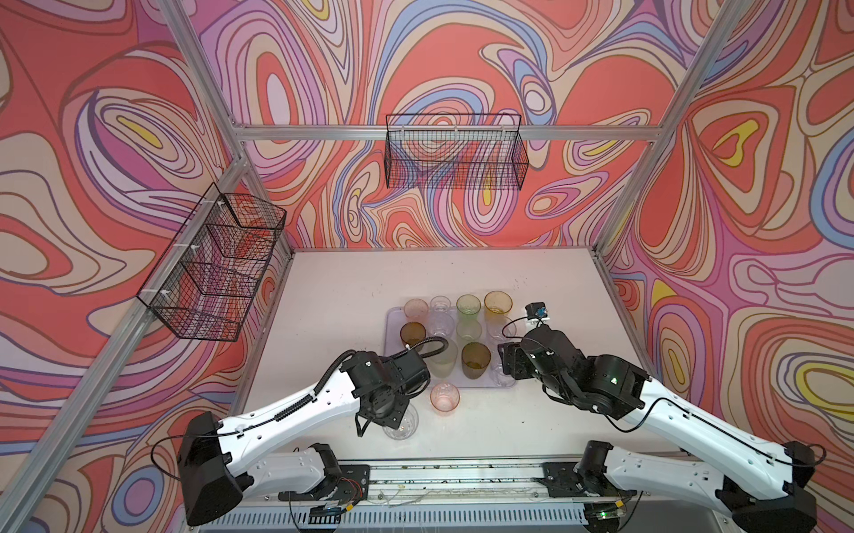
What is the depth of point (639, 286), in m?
1.039
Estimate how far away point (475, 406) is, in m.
0.860
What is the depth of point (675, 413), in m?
0.445
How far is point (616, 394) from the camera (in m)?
0.459
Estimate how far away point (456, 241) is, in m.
1.259
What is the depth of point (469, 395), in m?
0.888
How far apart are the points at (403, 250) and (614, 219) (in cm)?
76.6
